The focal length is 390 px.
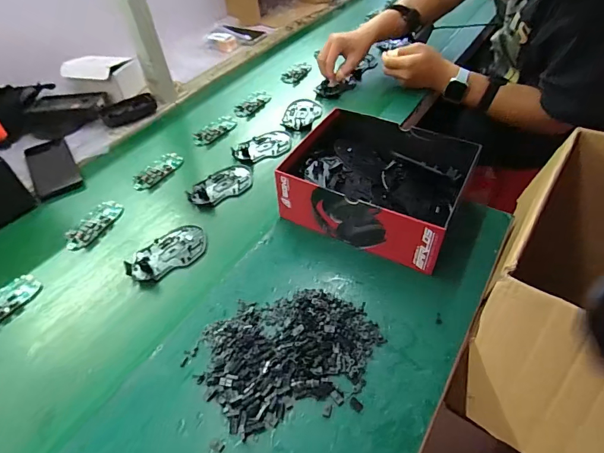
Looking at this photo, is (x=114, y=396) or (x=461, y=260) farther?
(x=461, y=260)

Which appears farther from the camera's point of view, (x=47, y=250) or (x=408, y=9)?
(x=408, y=9)

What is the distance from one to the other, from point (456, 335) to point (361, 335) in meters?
0.110

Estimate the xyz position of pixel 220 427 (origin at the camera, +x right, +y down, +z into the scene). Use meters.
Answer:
(-0.081, 0.203, 0.396)

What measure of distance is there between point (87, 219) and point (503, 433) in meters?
0.640

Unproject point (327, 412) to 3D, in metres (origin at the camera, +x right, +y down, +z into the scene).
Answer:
(0.027, 0.192, 0.402)

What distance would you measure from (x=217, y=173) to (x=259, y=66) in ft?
1.402

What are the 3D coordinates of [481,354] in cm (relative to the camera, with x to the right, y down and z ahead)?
(21.1, 15.1, 45.2)

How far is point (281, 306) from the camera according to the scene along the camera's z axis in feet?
1.610

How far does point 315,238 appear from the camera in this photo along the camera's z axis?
0.565m

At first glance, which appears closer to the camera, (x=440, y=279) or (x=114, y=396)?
(x=114, y=396)

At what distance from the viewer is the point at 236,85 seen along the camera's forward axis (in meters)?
0.917

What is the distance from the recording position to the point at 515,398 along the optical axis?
432 millimetres

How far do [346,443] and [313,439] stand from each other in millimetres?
32

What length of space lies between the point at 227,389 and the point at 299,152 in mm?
332

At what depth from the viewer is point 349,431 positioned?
1.277 feet

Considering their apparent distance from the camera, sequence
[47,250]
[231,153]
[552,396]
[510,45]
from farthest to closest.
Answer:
1. [510,45]
2. [231,153]
3. [47,250]
4. [552,396]

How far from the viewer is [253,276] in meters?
0.526

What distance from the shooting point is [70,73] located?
840 mm

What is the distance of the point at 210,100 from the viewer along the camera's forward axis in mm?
878

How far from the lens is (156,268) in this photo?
1.819ft

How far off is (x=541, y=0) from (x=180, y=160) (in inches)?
28.53

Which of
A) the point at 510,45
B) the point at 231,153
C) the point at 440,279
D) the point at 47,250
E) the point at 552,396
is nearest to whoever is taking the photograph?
the point at 552,396
